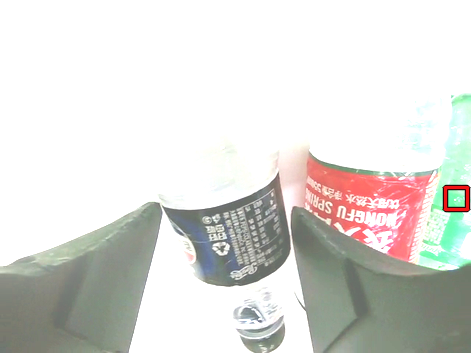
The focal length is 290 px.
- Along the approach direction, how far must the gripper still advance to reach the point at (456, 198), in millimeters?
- 8 mm
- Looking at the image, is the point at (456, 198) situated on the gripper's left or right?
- Right
